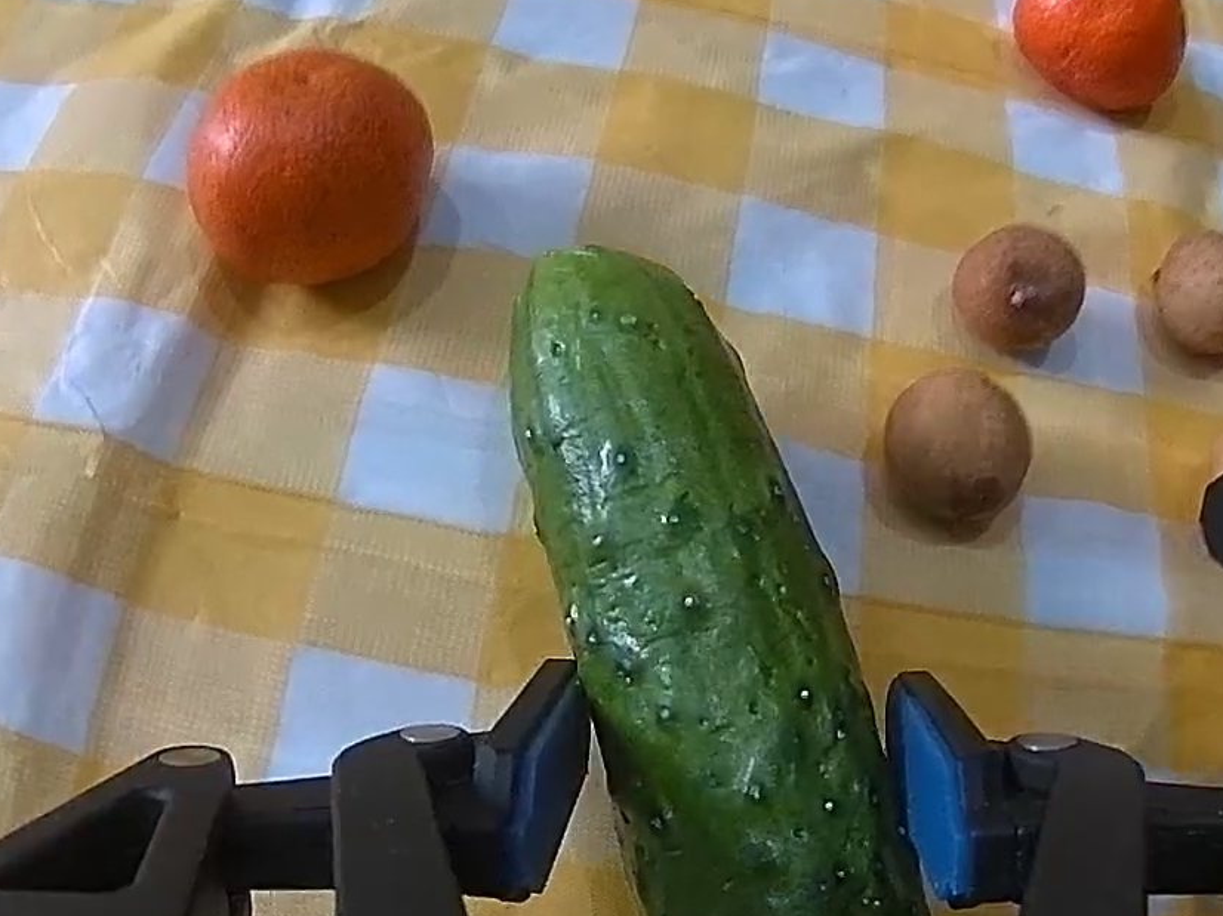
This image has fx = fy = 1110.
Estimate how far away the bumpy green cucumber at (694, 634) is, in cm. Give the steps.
Actual size: about 3.5 cm
Edges: (575, 665), (840, 596)
Apparent size = sqrt((840 - 575)^2 + (665 - 596)^2) = 274 px
Depth = focal length * actual size / apparent size = 1110 * 3.5 / 274 = 14.2 cm
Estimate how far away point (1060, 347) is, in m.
0.23
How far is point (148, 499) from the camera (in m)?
0.17
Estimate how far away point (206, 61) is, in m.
0.22
